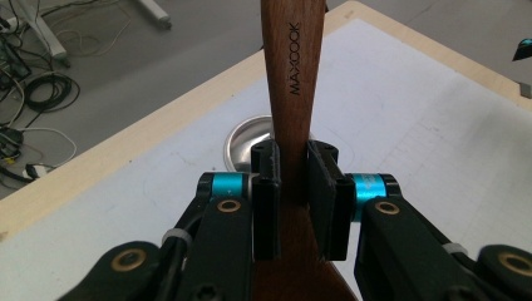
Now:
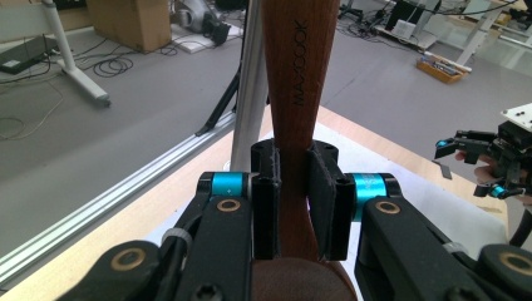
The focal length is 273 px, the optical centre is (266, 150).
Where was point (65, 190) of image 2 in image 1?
[136, 102]
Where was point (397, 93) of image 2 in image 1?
[483, 23]
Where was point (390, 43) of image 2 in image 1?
out of view
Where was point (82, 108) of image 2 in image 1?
[146, 29]
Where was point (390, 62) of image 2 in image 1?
out of view
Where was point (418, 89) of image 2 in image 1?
[514, 19]
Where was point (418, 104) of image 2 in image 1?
[509, 37]
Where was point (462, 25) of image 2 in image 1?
out of view
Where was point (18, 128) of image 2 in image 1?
[95, 46]
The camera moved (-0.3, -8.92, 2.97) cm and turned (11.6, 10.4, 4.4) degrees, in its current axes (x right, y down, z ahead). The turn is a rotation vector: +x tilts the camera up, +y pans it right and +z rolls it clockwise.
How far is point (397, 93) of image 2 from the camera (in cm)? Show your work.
Same point in image 1: (483, 23)
Lens distortion: small
Corrected for the turn = (483, 23) rotated by (-11.6, -10.4, -4.4) degrees = (394, 83)
Shift in y = 83 - 93 = -10 px
Pixels from centre = 83 - 150 = -67 px
Depth = (focal length × move down - pixels from centre × move ahead) / shift = (273 × (-8.92) - (-67) × 2.97) / (-10) = (-2435.16 - (-198.99)) / (-10) = -2236.17 / (-10) = 223.6 cm
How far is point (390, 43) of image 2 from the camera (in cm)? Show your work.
Same point in image 1: out of view, so can't triangulate
Depth ≈ 305.6 cm
